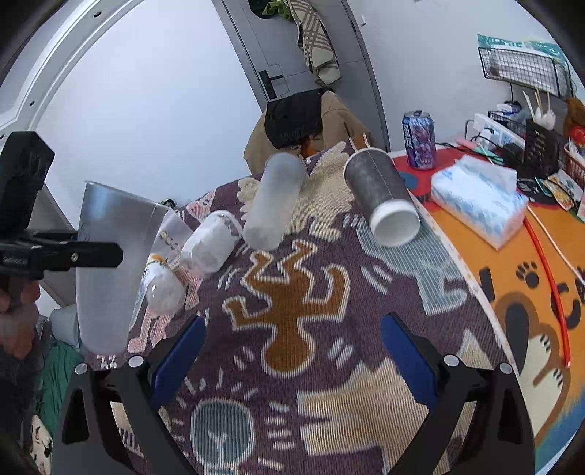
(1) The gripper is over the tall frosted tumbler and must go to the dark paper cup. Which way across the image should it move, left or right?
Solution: right
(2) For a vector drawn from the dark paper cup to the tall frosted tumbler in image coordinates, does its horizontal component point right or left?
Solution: left
